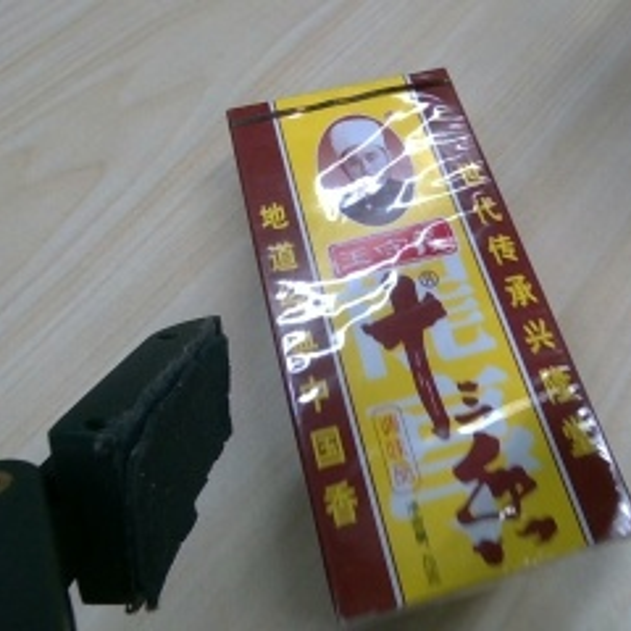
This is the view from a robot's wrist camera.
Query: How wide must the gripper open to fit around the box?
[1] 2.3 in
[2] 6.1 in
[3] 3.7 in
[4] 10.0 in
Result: 1
